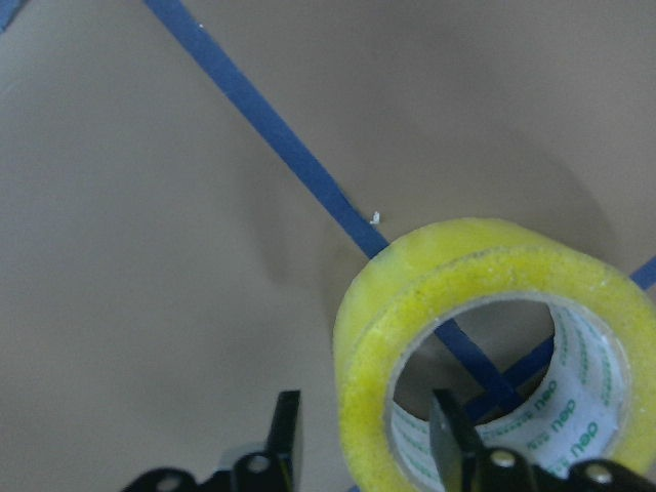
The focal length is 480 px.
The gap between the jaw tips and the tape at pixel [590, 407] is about 0.086 m.
